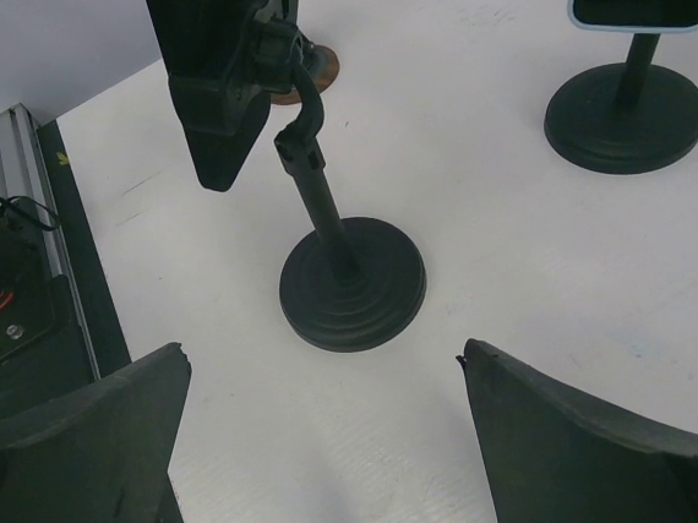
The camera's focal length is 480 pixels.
Q1. Where would the phone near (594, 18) land, top or bottom, once the image is given a quarter-turn clockwise?
A1. bottom

Q2. Splitting the photo into two halves along a vertical line through the gripper, is the phone missing from the right or left part?
A2. left

